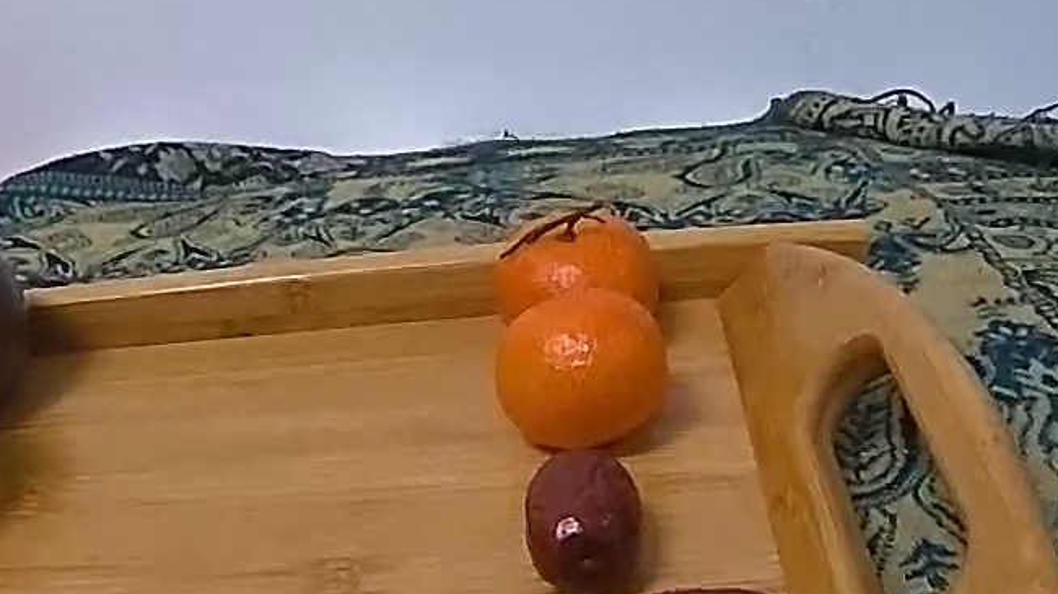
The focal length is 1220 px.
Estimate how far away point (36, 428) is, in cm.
27.7
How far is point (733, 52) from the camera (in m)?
0.649
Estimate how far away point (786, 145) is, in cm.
53.3
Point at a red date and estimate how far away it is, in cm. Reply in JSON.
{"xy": [583, 519], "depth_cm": 20.5}
